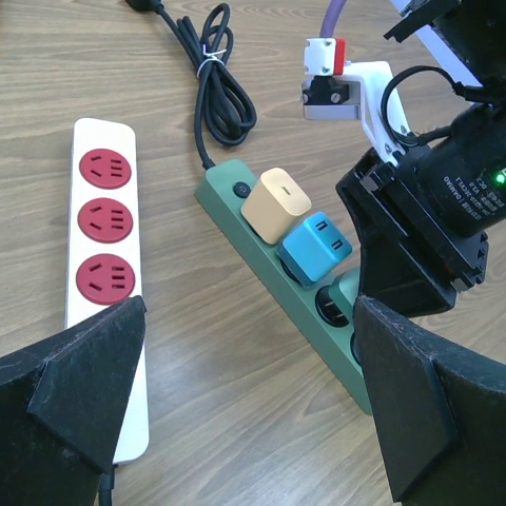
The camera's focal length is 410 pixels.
Q: If this photo were printed on thin paper and viewed from the front, which side would the green power strip be on, left or right?
A: right
Q: Turning the image 90 degrees counterclockwise, in which half would the green power strip land, bottom or top?
A: top
